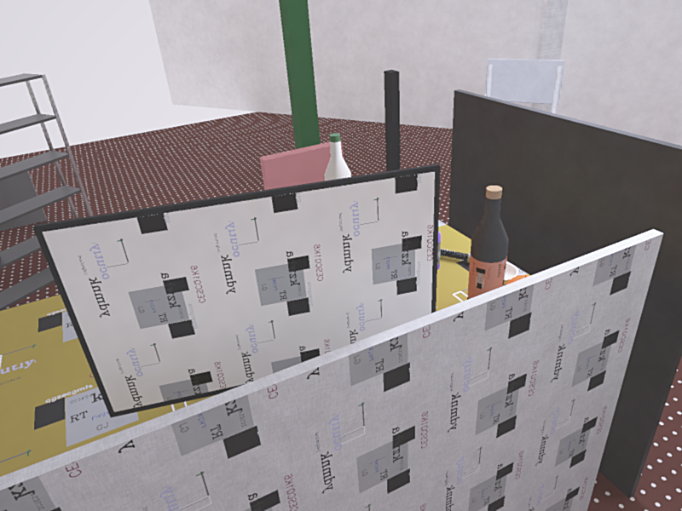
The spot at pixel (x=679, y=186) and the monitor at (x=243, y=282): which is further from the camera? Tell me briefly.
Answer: Looks like the spot at pixel (x=679, y=186).
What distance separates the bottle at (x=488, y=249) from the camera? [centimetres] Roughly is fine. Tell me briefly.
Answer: It's about 105 cm away.
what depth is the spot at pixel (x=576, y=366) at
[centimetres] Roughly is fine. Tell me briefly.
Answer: Its depth is about 101 cm.
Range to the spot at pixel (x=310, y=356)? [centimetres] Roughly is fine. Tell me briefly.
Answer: Its depth is about 88 cm.
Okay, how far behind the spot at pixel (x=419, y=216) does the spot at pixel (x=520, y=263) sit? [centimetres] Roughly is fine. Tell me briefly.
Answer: My estimate is 81 cm.
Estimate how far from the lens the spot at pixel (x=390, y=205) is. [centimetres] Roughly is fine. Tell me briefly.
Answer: Close to 78 cm.
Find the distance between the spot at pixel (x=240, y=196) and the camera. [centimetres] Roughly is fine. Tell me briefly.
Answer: Around 72 cm.
